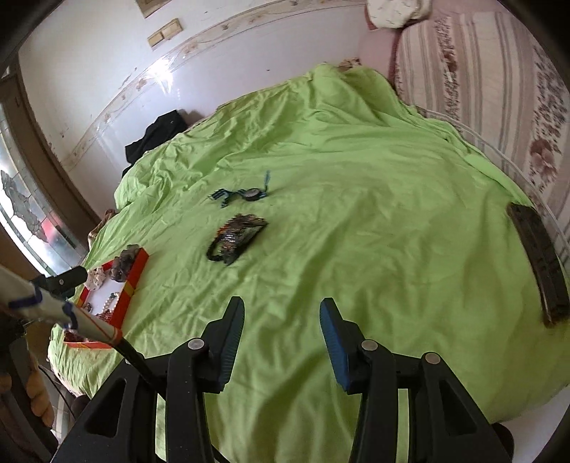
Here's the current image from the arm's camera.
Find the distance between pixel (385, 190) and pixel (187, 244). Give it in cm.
38.4 cm

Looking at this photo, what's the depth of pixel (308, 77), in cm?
51.3 cm

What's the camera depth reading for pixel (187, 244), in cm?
42.3 cm

